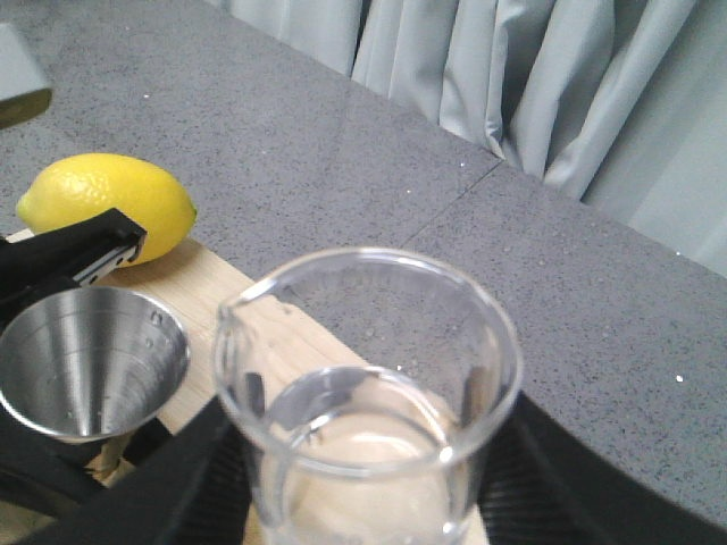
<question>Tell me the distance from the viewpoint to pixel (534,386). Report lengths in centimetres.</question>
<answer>That's 36.0 cm.</answer>
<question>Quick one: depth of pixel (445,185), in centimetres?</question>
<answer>51.2 cm.</answer>
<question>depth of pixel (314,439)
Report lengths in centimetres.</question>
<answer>The depth is 13.3 cm.</answer>
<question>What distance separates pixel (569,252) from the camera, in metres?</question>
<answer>Somewhere near 0.479 m.</answer>
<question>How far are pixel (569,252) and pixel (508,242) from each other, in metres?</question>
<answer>Approximately 0.057 m.</answer>
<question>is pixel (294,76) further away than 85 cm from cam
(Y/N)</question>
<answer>N</answer>
